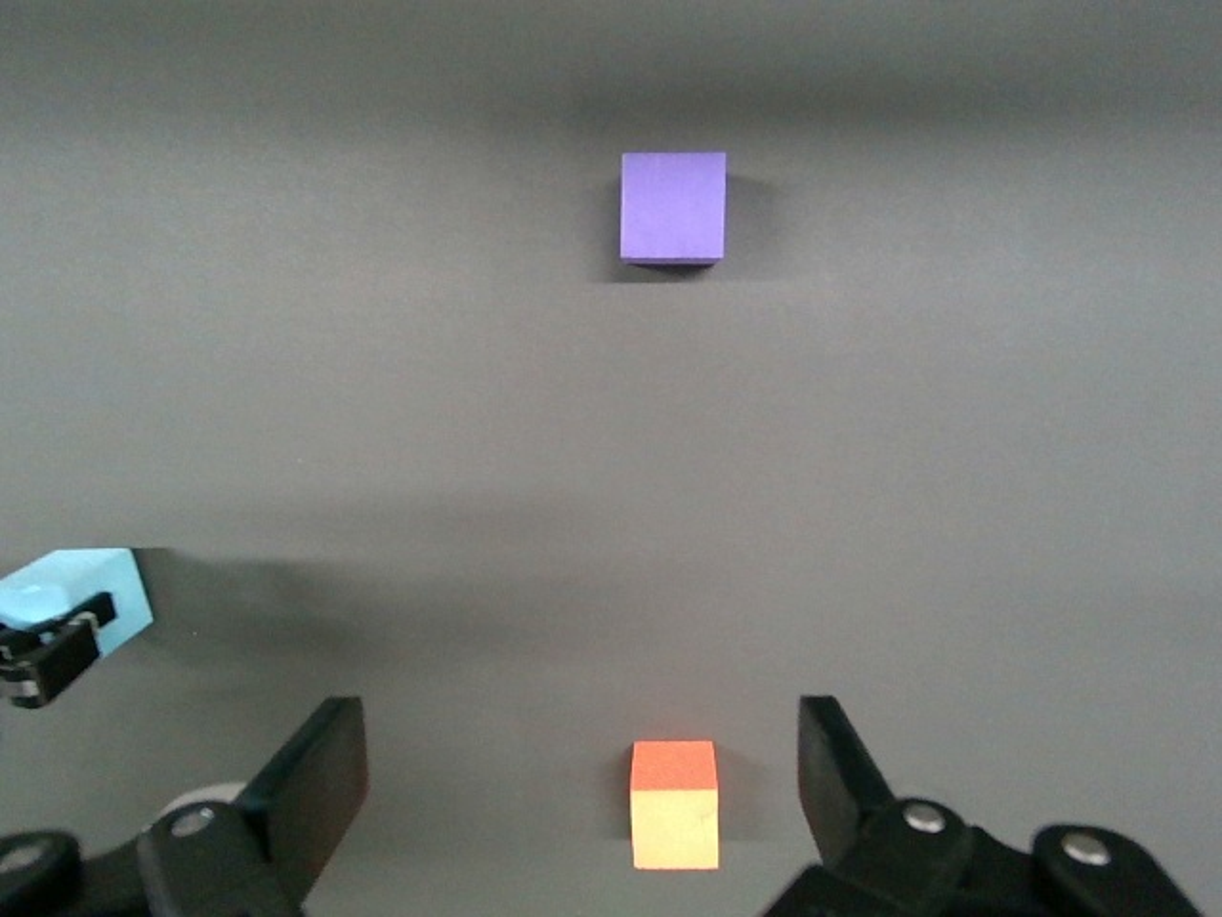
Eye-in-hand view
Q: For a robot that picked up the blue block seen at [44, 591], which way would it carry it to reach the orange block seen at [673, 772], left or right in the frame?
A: right
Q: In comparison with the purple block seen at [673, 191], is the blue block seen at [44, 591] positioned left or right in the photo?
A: left
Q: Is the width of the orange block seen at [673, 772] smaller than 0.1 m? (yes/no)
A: yes
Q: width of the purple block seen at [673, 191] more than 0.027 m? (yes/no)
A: yes
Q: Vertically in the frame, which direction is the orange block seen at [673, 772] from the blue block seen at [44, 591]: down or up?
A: down
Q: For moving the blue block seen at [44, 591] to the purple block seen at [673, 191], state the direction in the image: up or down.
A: up
